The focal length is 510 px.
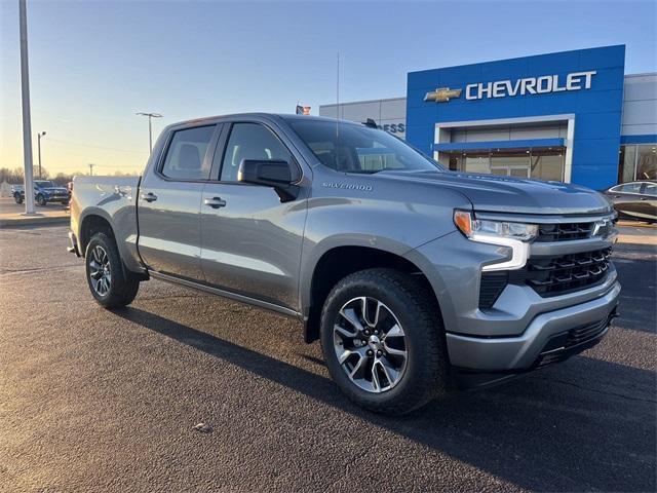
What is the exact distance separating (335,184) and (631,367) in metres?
2.84

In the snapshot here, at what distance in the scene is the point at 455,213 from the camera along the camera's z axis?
2.80m

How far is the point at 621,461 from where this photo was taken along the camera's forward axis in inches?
107

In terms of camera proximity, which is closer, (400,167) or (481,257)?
(481,257)

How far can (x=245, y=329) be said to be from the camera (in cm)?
498

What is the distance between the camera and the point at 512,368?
2775 mm

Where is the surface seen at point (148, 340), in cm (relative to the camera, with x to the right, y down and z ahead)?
(-161, 84, 459)

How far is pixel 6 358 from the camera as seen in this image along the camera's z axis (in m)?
4.11

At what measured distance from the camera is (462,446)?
2.86 meters

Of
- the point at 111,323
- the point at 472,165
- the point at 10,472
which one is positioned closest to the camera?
the point at 10,472

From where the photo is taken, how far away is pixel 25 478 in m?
2.52

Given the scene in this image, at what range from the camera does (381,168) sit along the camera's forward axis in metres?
3.95

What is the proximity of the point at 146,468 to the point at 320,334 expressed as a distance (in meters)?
1.35

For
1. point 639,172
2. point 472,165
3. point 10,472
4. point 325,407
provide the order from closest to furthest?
point 10,472, point 325,407, point 639,172, point 472,165

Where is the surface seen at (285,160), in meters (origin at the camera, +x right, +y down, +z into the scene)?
(-0.31, -0.63, 3.77)

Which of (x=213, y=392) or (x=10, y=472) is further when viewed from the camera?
(x=213, y=392)

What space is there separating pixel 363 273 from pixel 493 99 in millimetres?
25163

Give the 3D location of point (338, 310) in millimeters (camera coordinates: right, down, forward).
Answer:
(63, 415, 3322)

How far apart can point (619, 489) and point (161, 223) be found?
394cm

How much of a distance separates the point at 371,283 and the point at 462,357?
69 cm

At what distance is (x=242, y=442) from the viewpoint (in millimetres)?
2859

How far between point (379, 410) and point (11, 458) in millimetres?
2025

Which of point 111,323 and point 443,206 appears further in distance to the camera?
point 111,323
